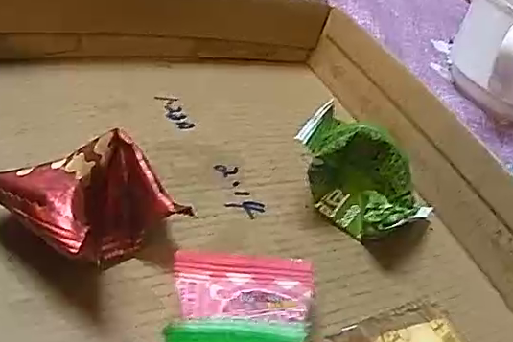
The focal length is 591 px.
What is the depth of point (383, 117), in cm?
27.4
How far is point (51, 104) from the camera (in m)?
0.22
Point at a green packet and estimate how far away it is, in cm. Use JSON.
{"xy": [362, 182], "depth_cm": 21.2}
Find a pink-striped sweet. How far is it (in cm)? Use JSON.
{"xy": [246, 294], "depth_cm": 16.2}
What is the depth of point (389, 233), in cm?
22.7
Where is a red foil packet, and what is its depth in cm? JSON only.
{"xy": [79, 197], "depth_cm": 15.0}
